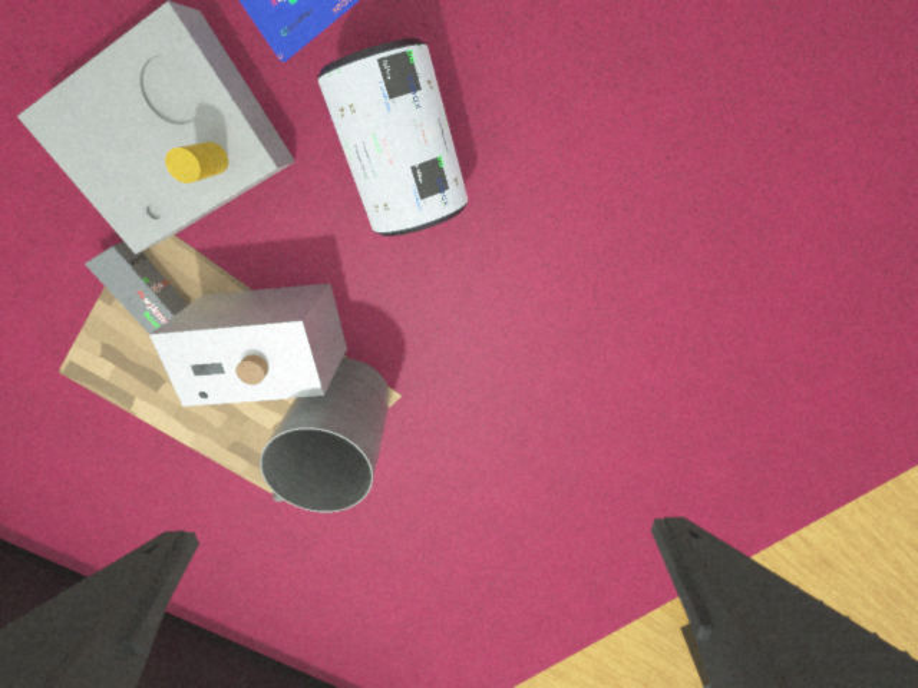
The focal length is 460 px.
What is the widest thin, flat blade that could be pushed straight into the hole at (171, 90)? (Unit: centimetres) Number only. 4.1
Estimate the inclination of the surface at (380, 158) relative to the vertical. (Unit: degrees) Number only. 78
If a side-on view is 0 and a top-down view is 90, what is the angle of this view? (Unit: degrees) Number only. 62
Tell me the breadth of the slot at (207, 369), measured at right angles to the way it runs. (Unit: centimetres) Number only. 1.1
